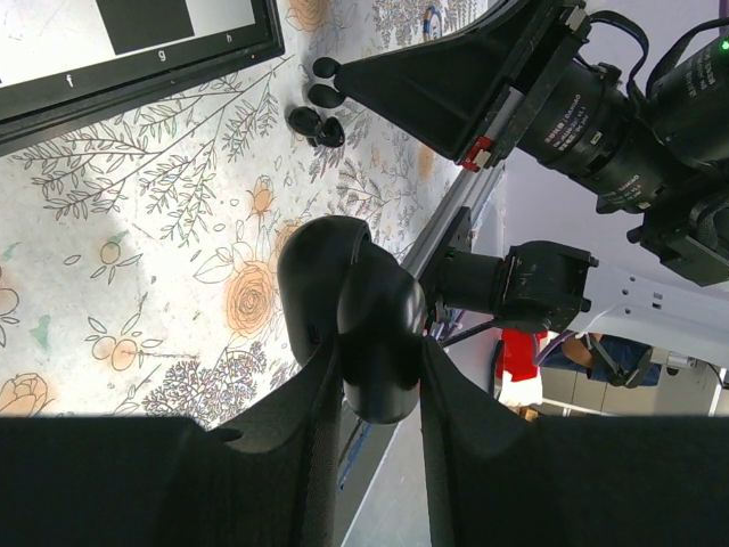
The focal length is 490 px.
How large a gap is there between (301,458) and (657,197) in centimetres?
29.3

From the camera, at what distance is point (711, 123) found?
226 millimetres

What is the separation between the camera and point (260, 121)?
25.2cm

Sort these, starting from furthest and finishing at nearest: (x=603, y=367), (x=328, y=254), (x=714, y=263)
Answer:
(x=603, y=367), (x=714, y=263), (x=328, y=254)

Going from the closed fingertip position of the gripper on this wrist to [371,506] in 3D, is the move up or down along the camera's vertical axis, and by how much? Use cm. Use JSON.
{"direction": "down", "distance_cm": 20.4}

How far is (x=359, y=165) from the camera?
1.152ft

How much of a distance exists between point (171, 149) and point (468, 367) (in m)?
0.622

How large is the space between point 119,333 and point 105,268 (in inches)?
1.07

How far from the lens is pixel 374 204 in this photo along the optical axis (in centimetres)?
38.0

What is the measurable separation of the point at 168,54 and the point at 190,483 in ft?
0.565

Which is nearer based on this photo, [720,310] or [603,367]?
[720,310]

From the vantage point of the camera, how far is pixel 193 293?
0.753 feet

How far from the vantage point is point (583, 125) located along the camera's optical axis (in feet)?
0.852

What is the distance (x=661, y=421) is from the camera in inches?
1.31

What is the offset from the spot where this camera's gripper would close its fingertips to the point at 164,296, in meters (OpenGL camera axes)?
(-0.092, 0.010, -0.066)

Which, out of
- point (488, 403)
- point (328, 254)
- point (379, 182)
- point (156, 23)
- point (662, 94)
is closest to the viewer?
point (488, 403)

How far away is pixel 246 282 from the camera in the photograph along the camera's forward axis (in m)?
0.261

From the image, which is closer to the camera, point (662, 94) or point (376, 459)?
point (662, 94)

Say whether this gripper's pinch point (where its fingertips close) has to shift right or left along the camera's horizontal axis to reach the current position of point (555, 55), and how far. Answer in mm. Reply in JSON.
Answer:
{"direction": "right", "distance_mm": 87}

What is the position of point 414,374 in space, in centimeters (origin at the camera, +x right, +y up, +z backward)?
(1.4, -2.8, -13.5)

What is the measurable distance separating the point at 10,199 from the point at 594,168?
0.274 m

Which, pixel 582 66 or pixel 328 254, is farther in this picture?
pixel 582 66

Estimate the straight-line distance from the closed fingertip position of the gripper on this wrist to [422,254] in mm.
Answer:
351

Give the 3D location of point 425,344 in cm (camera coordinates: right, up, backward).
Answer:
(1.7, -1.9, -13.3)

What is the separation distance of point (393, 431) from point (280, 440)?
1.434 ft

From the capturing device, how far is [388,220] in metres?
0.411

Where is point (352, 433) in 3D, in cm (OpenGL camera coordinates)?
(-0.9, -13.2, -40.5)
